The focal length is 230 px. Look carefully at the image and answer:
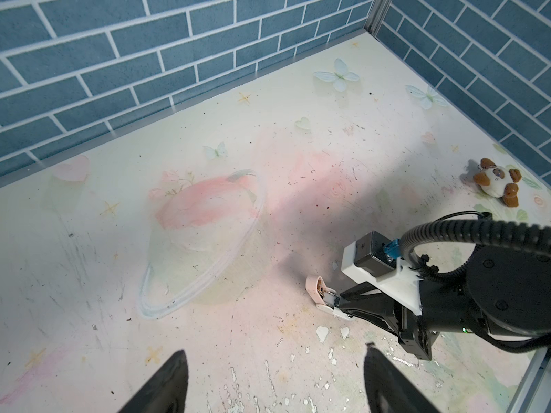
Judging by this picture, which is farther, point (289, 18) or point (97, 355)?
point (289, 18)

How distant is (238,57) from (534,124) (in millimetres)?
705

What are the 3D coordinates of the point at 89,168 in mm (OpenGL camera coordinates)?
(-309, 58, -391)

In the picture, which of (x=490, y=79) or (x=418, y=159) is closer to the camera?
(x=418, y=159)

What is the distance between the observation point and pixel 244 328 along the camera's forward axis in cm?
31.8

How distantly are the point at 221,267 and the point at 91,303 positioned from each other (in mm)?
175

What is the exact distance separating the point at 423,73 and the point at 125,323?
0.899 metres

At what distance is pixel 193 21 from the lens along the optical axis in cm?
41.5

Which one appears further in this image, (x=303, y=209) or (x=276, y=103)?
(x=276, y=103)

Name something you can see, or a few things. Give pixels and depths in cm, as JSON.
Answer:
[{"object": "small plush toy", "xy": [496, 181], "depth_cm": 47.7}]

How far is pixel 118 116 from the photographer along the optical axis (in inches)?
17.42

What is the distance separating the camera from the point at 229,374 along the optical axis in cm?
29.1

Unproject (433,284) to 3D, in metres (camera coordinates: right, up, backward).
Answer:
(0.156, -0.073, -0.223)

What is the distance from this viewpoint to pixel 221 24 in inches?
17.70

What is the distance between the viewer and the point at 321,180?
450 mm

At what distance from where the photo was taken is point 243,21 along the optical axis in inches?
18.63

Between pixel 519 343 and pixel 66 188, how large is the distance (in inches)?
21.68

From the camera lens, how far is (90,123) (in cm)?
42.0
